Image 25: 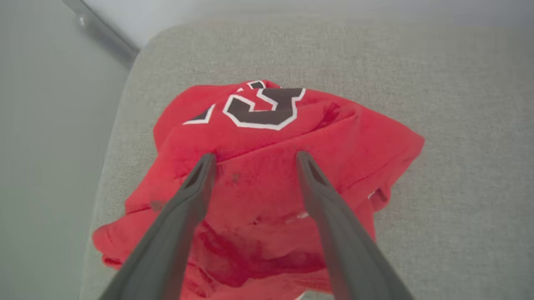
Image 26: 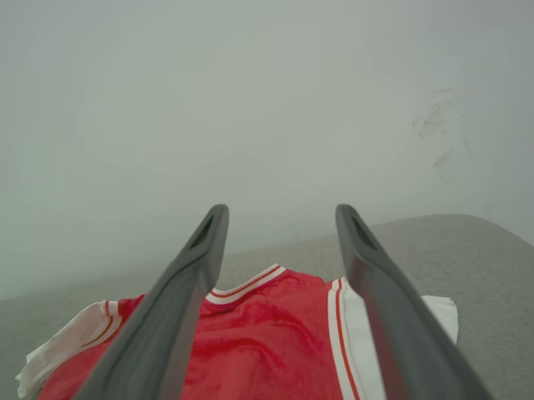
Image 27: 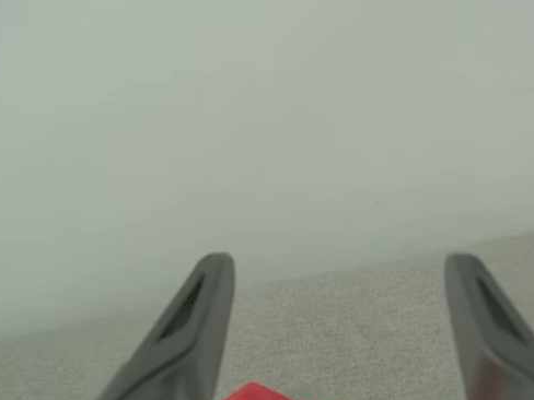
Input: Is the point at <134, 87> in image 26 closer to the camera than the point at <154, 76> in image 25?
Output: Nope.
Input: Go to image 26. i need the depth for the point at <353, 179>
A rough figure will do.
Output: Approx. 584 mm.
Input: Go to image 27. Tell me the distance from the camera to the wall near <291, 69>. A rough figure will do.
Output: Approx. 547 mm.
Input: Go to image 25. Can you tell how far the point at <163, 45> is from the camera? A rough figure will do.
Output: Approx. 267 mm.
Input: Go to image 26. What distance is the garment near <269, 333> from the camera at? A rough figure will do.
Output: Approx. 264 mm.
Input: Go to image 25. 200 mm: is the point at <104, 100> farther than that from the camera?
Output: Yep.
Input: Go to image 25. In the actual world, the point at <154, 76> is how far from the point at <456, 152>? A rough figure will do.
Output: Approx. 326 mm.
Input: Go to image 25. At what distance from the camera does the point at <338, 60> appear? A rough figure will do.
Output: Approx. 219 mm.
